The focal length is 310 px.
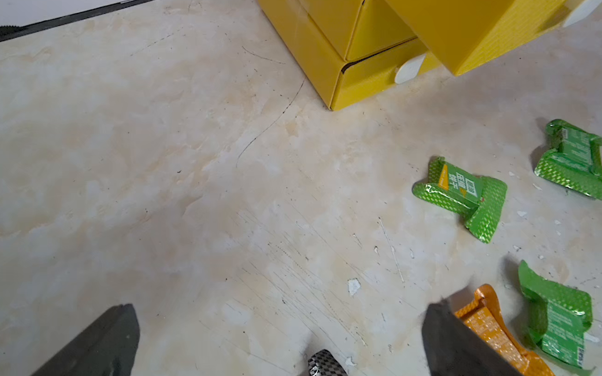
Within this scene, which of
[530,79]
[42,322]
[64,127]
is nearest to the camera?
[42,322]

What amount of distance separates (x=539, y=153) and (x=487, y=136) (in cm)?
5.9

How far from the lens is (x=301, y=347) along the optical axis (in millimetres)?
275

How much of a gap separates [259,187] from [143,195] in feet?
0.384

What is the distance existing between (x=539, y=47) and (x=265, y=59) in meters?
0.400

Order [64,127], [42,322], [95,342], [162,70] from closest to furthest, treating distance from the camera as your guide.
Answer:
1. [95,342]
2. [42,322]
3. [64,127]
4. [162,70]

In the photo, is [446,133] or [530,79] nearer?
[446,133]

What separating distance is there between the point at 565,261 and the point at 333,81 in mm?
280

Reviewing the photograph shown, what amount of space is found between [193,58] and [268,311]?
292 mm

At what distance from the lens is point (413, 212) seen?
33.6 cm

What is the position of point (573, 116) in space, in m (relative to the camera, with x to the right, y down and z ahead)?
(0.341, -0.088, 0.417)

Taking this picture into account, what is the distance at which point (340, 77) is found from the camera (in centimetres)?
31.4

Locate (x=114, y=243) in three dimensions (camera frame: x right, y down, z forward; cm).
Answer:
(-17.4, 4.7, 28.0)

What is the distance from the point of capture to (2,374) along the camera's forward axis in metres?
0.235

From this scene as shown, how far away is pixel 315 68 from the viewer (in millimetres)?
347

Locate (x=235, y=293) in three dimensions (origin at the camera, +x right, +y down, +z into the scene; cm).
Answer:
(-5.9, 8.5, 28.1)

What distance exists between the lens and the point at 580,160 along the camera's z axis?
0.368m

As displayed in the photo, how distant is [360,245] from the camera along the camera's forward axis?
0.314 metres

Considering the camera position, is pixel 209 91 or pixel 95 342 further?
pixel 209 91

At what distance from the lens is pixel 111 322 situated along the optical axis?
0.085m

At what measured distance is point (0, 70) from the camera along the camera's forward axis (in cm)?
33.0

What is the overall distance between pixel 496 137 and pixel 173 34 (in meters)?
0.425
